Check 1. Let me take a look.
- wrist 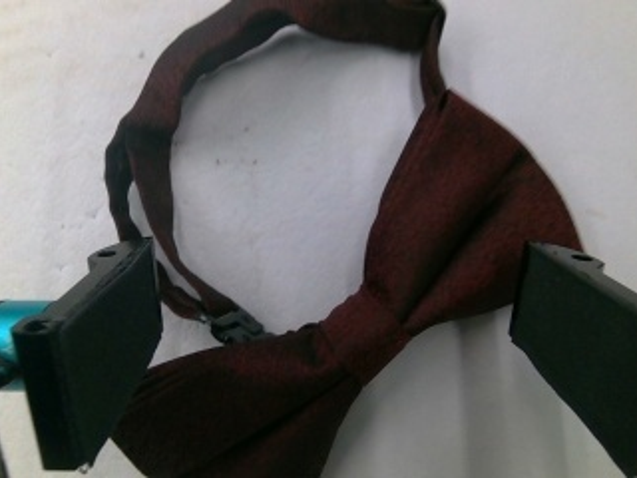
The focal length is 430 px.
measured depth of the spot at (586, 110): 128 mm
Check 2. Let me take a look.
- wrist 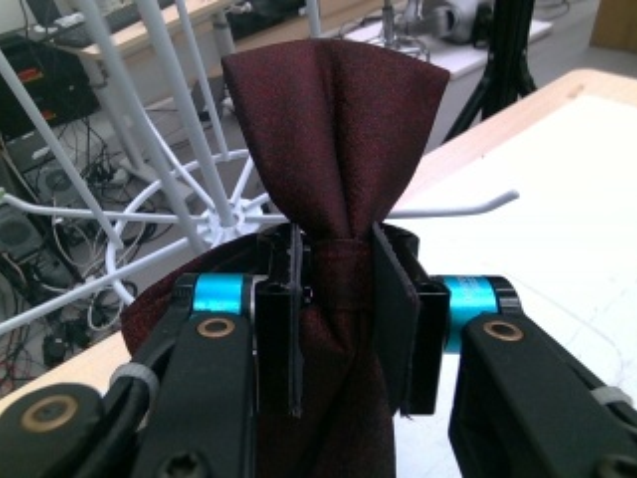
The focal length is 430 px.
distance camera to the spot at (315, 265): 103 mm
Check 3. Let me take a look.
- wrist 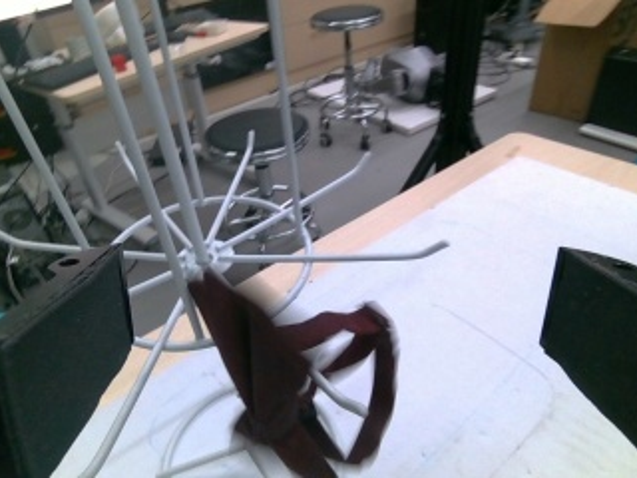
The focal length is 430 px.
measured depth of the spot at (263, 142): 1264 mm
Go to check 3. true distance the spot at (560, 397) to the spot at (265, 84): 3121 mm
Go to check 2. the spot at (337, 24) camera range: 3079 mm
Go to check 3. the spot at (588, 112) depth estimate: 2216 mm
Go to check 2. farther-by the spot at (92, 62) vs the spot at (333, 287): 1341 mm
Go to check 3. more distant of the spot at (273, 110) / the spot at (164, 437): the spot at (273, 110)
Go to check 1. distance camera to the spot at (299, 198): 132 mm
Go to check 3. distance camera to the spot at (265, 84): 3148 mm
